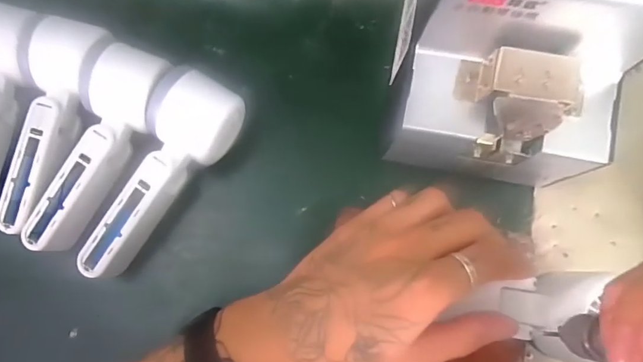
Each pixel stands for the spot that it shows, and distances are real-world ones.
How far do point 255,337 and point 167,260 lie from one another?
0.13m

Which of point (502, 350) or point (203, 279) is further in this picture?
point (203, 279)

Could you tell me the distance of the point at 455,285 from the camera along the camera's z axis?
0.755 feet

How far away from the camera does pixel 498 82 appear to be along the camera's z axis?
25.8cm

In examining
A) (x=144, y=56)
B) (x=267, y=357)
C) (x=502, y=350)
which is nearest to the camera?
(x=267, y=357)

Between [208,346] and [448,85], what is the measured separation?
21.5 cm

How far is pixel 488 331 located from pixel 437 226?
6.5 cm

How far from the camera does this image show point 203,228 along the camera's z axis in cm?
33.4

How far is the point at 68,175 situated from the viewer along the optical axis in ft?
0.96

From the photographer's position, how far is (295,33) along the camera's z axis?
363mm

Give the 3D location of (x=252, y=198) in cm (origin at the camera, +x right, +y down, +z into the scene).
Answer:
(-5.8, 1.5, 34.7)

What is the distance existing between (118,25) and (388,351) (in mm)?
307

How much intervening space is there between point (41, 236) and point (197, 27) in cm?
20.2

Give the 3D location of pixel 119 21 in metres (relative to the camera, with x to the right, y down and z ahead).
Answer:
(-0.160, -0.125, 0.336)

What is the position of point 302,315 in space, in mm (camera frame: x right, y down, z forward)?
(-11, 75, 235)

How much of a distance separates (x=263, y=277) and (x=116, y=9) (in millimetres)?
244

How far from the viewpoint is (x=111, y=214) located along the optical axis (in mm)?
289

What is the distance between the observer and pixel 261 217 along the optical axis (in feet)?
1.14

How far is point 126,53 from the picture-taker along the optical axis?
307 millimetres

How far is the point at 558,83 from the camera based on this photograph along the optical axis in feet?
0.85

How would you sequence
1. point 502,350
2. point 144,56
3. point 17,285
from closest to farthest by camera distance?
point 502,350 < point 144,56 < point 17,285

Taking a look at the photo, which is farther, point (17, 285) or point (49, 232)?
point (17, 285)

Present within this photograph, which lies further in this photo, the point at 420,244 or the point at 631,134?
the point at 631,134
